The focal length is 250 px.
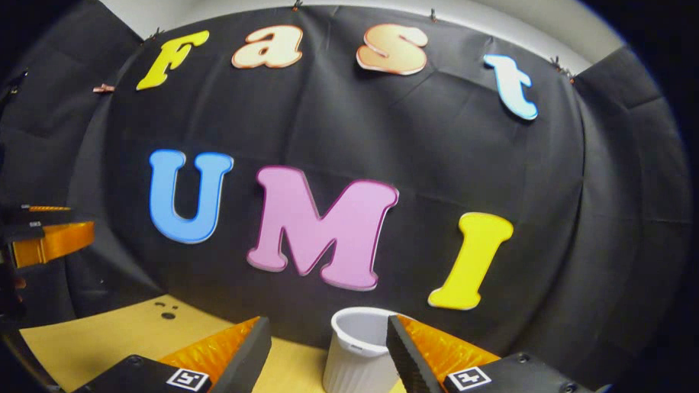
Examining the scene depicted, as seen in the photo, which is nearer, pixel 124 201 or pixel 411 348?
pixel 411 348

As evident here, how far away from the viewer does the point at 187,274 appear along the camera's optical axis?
563 millimetres

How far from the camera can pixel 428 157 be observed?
0.524m

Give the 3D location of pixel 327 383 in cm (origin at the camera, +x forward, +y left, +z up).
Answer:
(36.7, 3.5, -44.3)

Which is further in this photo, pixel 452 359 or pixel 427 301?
pixel 427 301

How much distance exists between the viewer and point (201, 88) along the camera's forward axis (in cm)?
54.5

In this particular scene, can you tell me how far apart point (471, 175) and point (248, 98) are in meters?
0.584

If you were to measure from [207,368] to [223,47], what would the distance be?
2.765 ft

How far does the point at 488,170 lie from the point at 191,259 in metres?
0.827

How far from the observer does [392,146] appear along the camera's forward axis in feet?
1.727

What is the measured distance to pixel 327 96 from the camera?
52.8 cm

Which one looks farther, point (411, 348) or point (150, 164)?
point (150, 164)

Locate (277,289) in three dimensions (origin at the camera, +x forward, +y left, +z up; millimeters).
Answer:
(550, 179, -264)

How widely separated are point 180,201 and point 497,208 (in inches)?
32.38

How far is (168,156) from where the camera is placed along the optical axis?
0.537m

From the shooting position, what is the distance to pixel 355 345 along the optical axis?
1.139 feet

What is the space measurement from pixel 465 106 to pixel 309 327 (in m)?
0.761

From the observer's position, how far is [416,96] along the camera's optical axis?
0.524m

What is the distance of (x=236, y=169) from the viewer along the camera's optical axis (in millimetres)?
538

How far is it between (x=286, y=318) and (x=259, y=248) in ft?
0.770

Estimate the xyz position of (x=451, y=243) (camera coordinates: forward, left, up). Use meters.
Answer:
(0.525, -0.240, -0.119)
